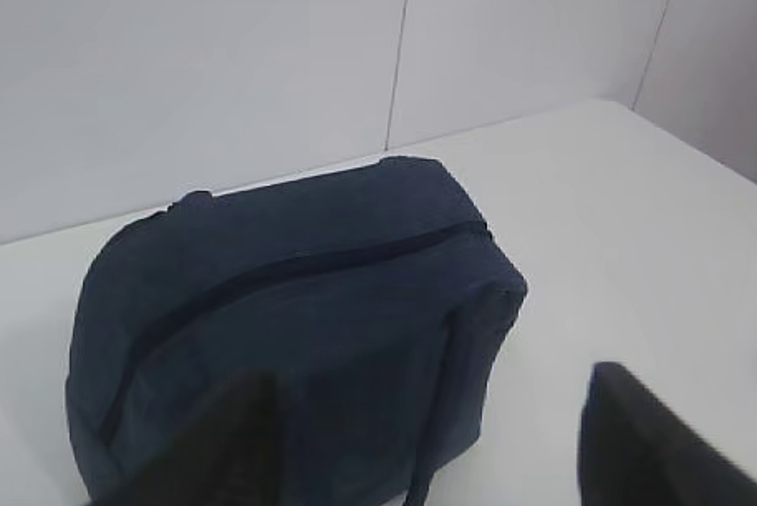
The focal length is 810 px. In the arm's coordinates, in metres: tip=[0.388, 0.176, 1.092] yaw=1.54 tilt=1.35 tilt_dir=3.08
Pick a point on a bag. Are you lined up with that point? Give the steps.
Bag: pixel (361, 284)
Going straight down, the gripper lands: below the picture
Offset right in the picture ≈ -0.006 m
Offset up in the picture ≈ 0.177 m
Picture right, in the arm's axes = (cos(yaw), sin(yaw)) = (cos(1.54), sin(1.54)) = (0.031, 1.000)
Picture up, in the arm's axes = (-sin(yaw), cos(yaw)) = (-1.000, 0.031)
Move = offset right * picture right + offset up * picture up = -0.006 * (0.031, 1.000) + 0.177 * (-1.000, 0.031) = (-0.177, -0.001) m
New position = tip + move = (0.388, 0.176) + (-0.177, -0.001) = (0.211, 0.175) m
Length of the move = sqrt((-0.177)^2 + (-0.001)^2) = 0.177 m
Lined up (within 0.02 m)? 0.177 >= 0.02, so no
